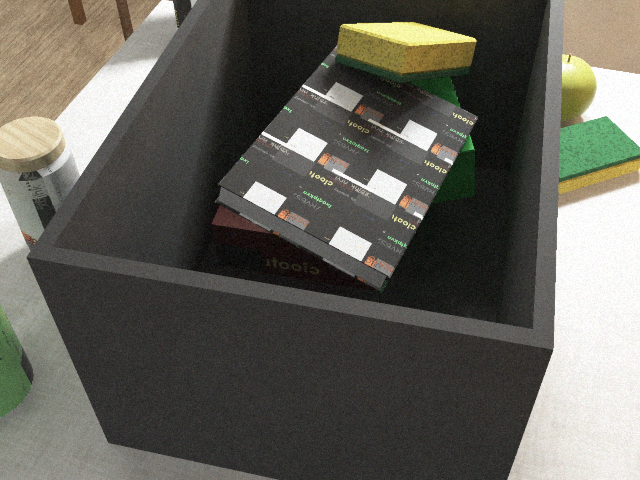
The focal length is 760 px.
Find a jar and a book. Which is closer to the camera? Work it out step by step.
Jar: pixel (35, 172), depth ≈ 64.2 cm
Book: pixel (349, 168), depth ≈ 55.8 cm
Compare the depths: 55.8 < 64.2
Closer: book
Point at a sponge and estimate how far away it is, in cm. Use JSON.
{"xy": [595, 154], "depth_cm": 79.7}
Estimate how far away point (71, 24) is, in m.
2.79
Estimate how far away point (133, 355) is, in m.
0.50
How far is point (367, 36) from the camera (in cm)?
59.9
